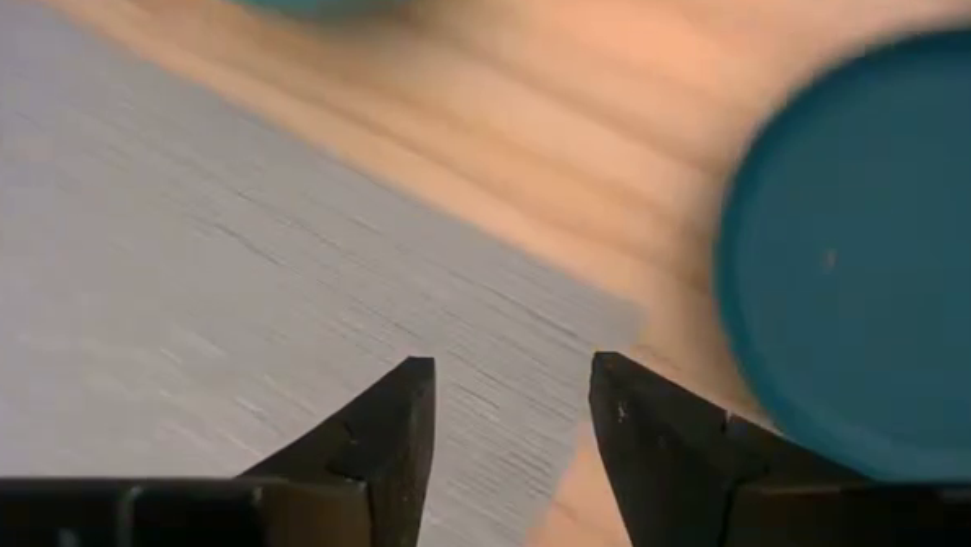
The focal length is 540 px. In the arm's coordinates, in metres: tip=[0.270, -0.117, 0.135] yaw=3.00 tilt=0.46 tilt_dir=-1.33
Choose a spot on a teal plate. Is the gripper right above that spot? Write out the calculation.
Teal plate: pixel (855, 247)
Going straight down, the gripper lands at: (547, 336)
Error right in the picture ~ 0.131 m
Error up in the picture ~ 0.038 m
Picture right, in the arm's axes = (cos(yaw), sin(yaw)) = (cos(3.00), sin(3.00)) = (-0.990, 0.141)
Picture up, in the arm's axes = (-sin(yaw), cos(yaw)) = (-0.141, -0.990)
Move = error right * picture right + error up * picture up = 0.131 * (-0.990, 0.141) + 0.038 * (-0.141, -0.990) = (-0.135, -0.019) m
New position = tip + move = (0.270, -0.117) + (-0.135, -0.019) = (0.135, -0.136) m
Length of the move = sqrt((-0.135)**2 + (-0.019)**2) = 0.136 m
Lined up (within 0.02 m)? 0.136 >= 0.02, so no
